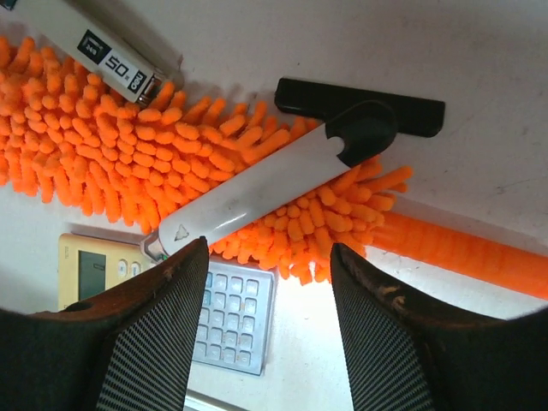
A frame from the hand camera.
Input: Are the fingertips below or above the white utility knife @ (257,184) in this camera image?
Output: Below.
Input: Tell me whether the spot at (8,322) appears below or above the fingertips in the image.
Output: Below.
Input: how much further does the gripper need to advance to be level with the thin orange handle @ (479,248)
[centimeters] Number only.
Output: 2.2
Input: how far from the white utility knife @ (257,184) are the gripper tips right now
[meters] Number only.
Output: 0.047
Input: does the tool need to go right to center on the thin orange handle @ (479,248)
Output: Yes.
